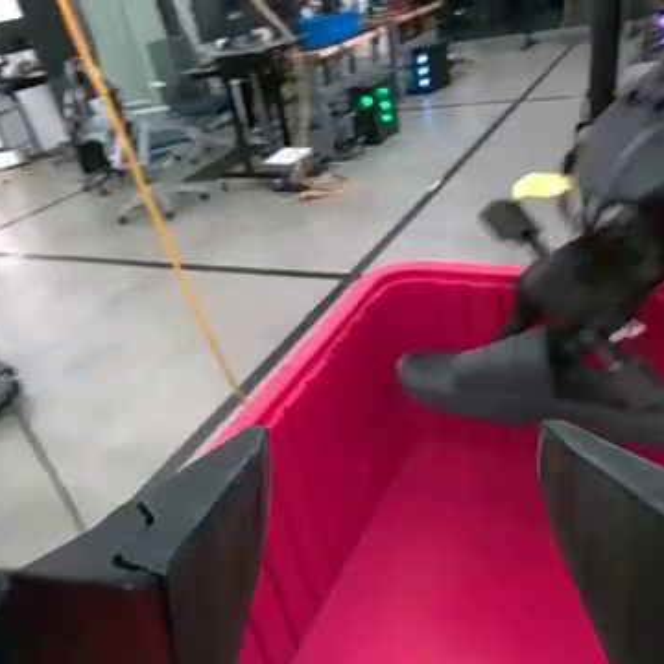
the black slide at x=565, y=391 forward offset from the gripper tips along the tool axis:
277 mm
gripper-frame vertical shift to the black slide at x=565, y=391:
119 mm down
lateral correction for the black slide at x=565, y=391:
Right
